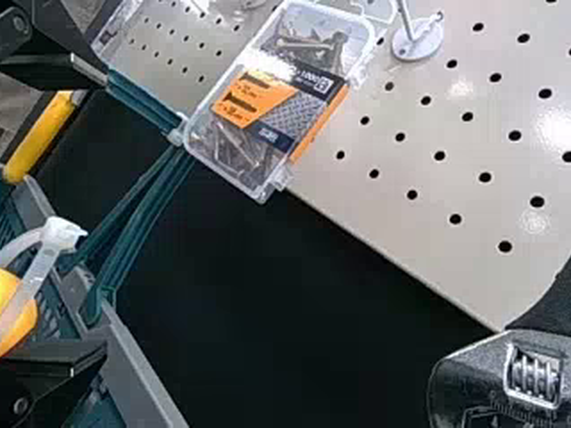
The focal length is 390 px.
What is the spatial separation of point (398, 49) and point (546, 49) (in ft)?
0.289

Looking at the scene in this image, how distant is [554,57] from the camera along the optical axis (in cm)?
22.1

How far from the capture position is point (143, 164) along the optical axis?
40.6 cm

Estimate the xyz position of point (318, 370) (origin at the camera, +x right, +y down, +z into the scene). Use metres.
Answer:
(0.021, 0.102, 0.253)

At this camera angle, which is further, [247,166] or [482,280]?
[482,280]

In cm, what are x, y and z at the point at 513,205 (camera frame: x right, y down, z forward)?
(12.3, -0.4, 20.8)

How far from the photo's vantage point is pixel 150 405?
0.569 feet

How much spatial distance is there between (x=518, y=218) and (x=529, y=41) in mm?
111

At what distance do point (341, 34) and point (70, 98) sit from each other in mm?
215

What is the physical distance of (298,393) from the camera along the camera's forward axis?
0.836ft

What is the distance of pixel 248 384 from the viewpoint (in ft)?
0.897

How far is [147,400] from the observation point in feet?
0.574

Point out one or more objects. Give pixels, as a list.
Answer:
- white tie (57, 234)

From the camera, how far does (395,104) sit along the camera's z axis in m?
0.259

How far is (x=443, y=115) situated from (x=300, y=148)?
0.117 m

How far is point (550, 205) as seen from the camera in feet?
0.656

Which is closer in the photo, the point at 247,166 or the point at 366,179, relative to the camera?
the point at 247,166

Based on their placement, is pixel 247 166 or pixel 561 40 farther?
pixel 561 40
